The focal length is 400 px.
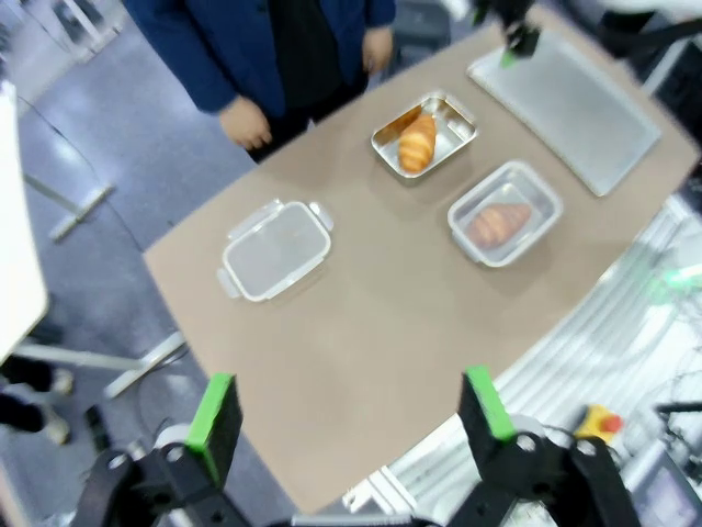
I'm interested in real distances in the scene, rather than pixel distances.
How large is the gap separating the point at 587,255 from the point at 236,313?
66.2 centimetres

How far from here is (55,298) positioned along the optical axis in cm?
176.7

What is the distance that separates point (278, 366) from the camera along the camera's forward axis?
2.177ft

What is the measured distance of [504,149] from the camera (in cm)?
73.5

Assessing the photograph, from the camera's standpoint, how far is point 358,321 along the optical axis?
26.42 inches

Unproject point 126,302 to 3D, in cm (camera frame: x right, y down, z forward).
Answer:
(-108.2, 15.9, 171.2)

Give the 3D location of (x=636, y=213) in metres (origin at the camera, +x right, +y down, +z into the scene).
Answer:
(0.593, -0.116, 0.671)

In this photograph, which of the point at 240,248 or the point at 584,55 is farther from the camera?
the point at 584,55

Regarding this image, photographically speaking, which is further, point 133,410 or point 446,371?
point 133,410

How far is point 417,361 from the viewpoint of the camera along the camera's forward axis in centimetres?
64.3

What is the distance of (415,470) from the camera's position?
0.72 meters

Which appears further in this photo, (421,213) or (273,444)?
(421,213)

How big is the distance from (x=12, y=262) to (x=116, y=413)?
1.06 metres

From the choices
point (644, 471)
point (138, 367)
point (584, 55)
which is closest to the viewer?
point (644, 471)

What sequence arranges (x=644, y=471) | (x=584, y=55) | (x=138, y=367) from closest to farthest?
(x=644, y=471), (x=584, y=55), (x=138, y=367)

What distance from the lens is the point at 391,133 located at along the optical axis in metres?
0.74

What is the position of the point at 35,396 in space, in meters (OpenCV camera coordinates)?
(-1.729, 0.698, 1.611)

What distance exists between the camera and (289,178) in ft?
2.50

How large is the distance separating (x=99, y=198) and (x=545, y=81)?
214.9 cm

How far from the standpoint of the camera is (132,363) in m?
1.44

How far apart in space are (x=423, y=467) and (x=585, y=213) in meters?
0.59

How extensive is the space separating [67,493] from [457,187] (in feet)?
7.44

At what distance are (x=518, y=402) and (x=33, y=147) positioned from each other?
10.454 feet
